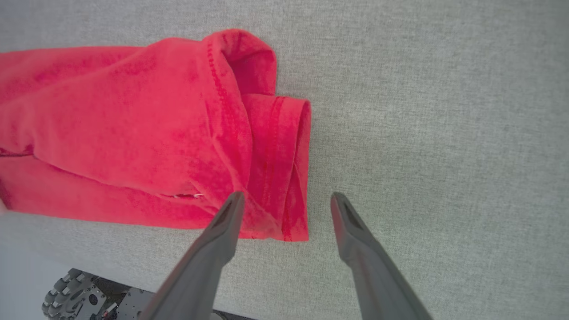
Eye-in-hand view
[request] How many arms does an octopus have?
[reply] Eight arms
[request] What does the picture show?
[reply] A folded red garment lies on a grey fabric surface, with two dark gripper fingers in front and part of a treaded black object at the lower left.
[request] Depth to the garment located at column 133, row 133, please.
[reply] 0.139 m.
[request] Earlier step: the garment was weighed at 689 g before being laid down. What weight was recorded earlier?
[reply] The recorded weight was 689 g.
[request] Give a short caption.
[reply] A robot gripper reaches towards red fabric on a grey surface.
